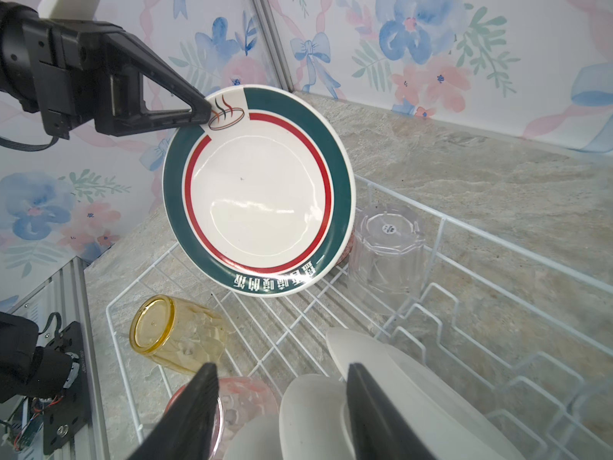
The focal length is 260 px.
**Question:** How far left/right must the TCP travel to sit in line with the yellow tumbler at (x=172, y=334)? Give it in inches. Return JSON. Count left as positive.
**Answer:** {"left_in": 5}

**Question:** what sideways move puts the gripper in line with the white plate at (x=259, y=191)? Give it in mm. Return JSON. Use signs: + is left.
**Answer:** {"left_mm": 18}

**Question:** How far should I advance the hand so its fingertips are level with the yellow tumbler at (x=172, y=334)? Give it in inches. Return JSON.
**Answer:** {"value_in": 6}

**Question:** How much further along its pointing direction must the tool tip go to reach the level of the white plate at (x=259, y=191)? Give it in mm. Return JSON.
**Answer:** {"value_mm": 170}

